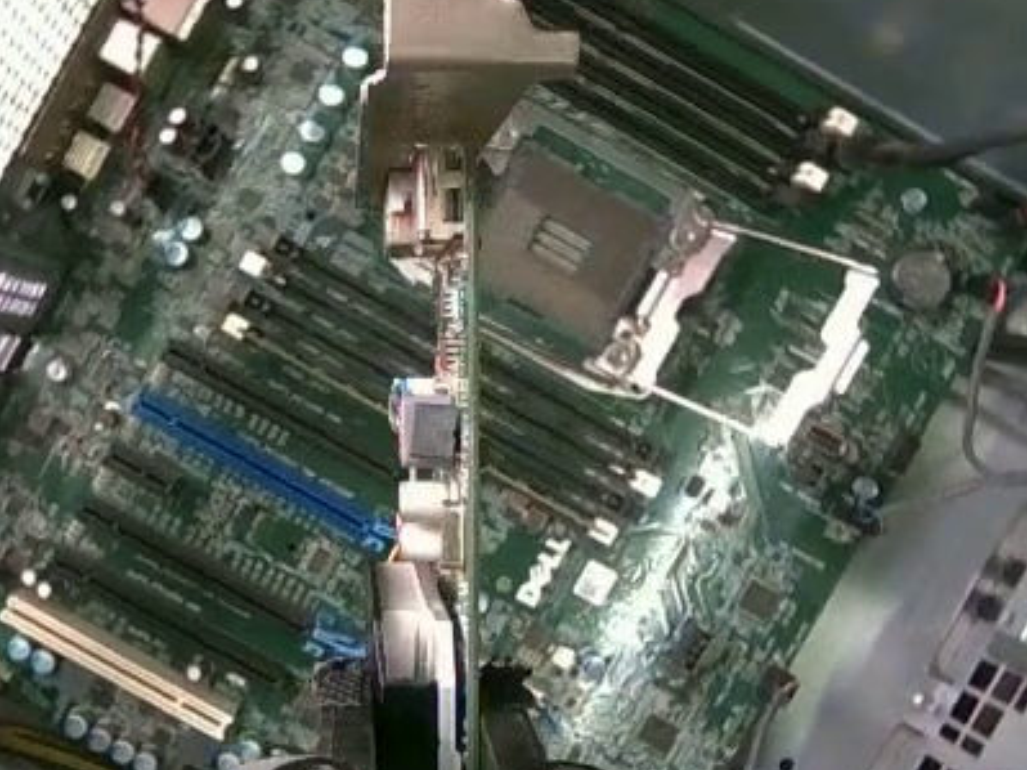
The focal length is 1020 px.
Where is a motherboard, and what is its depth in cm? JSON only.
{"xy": [158, 542], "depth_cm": 34.7}
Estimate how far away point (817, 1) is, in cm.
30.4
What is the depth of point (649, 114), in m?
0.35
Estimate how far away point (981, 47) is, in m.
0.28
